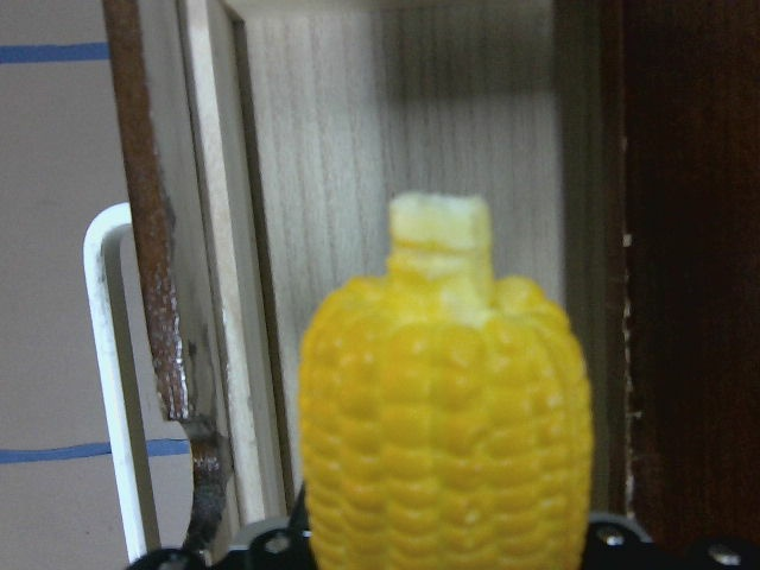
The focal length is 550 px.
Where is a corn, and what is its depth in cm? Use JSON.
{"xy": [444, 394], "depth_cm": 9.8}
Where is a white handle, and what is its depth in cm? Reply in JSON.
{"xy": [109, 226], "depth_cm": 18.9}
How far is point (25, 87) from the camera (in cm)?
32.2
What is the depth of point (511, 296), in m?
0.113
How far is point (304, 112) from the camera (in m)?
0.214
